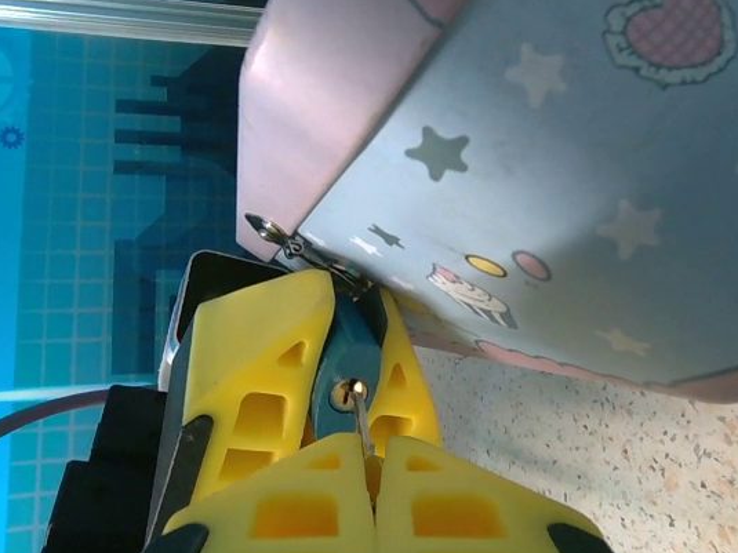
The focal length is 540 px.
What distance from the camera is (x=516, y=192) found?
5.9cm

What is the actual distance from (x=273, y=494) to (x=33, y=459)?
0.724m

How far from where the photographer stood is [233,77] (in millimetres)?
762

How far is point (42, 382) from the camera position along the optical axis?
0.661 metres

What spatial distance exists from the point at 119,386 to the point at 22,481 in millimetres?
624

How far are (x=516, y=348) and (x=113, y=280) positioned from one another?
69.2 centimetres

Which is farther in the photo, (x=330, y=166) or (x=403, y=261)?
(x=403, y=261)

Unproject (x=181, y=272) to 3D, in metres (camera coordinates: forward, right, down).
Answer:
(0.716, -0.249, -0.006)

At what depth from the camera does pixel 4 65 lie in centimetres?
69.2

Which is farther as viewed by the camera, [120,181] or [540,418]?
[120,181]

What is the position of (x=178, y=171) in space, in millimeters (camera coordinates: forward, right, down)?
(730, -259, -143)

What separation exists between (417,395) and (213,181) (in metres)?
0.677

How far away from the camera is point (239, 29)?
74.9 centimetres

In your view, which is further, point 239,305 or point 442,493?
point 239,305

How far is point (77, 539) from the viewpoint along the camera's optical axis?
13.6cm

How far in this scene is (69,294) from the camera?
26.79 inches

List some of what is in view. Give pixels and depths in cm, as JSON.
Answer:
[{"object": "key", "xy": [360, 414], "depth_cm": 11.2}, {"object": "padlock", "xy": [337, 373], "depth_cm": 11.0}]

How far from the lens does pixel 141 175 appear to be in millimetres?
718
